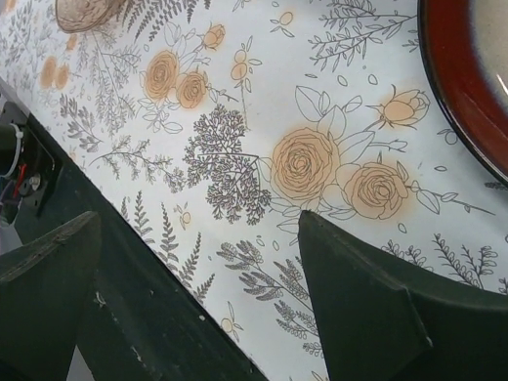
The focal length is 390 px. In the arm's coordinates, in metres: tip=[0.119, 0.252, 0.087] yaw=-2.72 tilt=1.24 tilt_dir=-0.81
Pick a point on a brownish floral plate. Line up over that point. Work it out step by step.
Brownish floral plate: pixel (466, 26)
Where the gripper would land: (299, 232)
Offset right in the picture ≈ 0.087 m
Offset up in the picture ≈ 0.075 m
Picture right, in the arm's axes = (cos(yaw), sin(yaw)) = (cos(-2.72), sin(-2.72)) = (-0.912, -0.409)
Picture up, in the arm's axes = (-sin(yaw), cos(yaw)) = (0.409, -0.912)
Move = offset right × picture right + offset up × picture up = 0.087 × (-0.912, -0.409) + 0.075 × (0.409, -0.912) = (-0.049, -0.104) m
Goal = tip + move = (0.119, 0.252) + (-0.049, -0.104) = (0.070, 0.148) m
Distance to move = √((-0.049)² + (-0.104)²) = 0.115 m
Lined up to begin with (within 0.02 m)? 0.115 ≥ 0.02, so no
